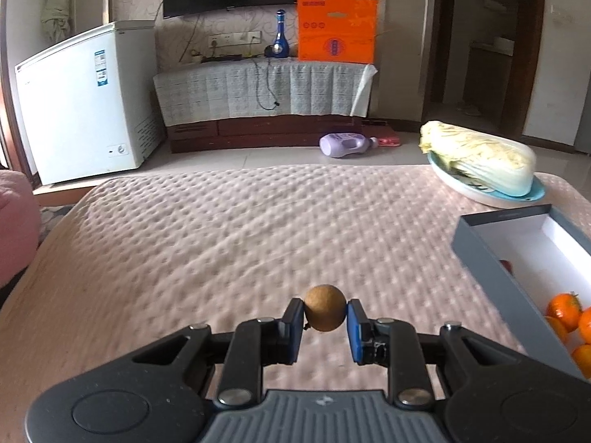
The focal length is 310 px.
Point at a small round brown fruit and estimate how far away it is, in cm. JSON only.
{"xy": [325, 313], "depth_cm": 14.3}
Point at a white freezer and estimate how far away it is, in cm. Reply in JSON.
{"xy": [82, 101], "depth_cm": 111.9}
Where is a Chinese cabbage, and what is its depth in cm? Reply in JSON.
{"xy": [477, 159], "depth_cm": 40.7}
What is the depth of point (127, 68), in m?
1.18
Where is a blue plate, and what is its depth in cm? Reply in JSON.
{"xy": [489, 195], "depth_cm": 36.2}
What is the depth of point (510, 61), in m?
2.18
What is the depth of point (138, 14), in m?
1.34
